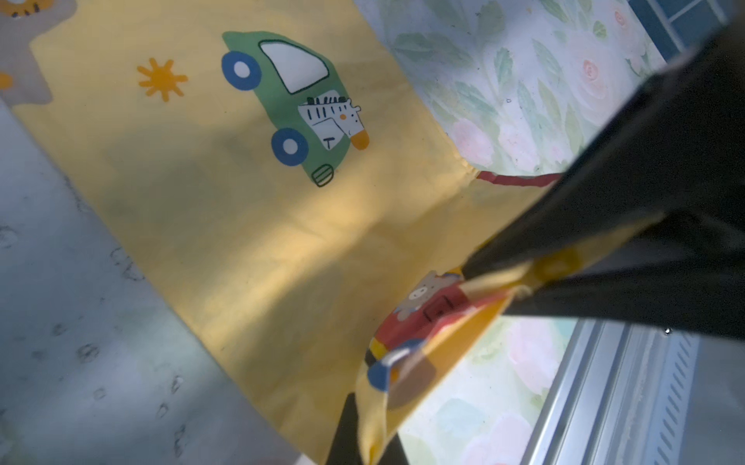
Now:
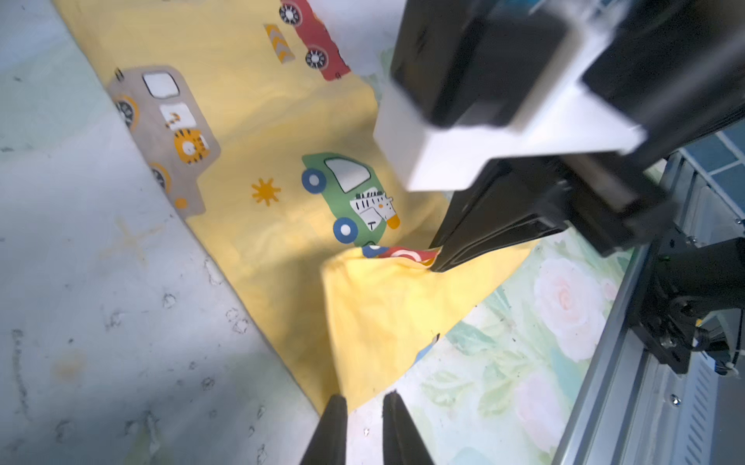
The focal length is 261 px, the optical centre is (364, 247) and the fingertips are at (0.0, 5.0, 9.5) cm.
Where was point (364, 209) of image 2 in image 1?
[319, 119]
